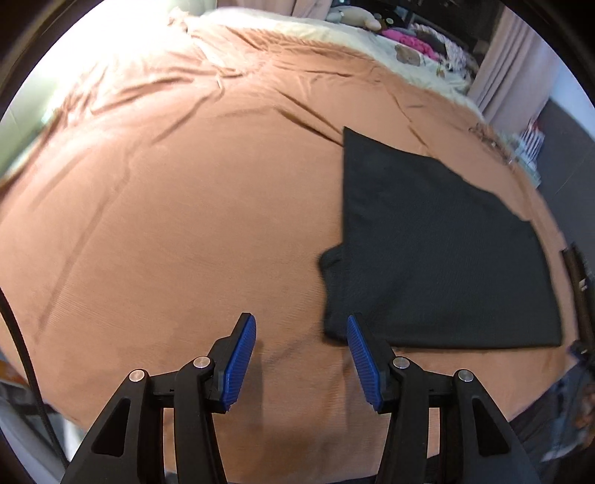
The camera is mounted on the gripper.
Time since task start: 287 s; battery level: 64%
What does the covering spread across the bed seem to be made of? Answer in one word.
Fabric
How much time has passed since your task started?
287 seconds have passed since the task started.
Camera-wise, point 258,252 or point 433,184, which is closer?
The nearer one is point 258,252.
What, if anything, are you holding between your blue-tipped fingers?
Nothing
Checking: how far is the black garment at 428,253 from my camera right now in inches?
Estimated at 8.0 inches.
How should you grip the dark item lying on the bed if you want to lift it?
Pinch an edge gently and lift slowly
What's the depth to the tan bedspread at 179,223 in inches?
Around 6.9 inches.
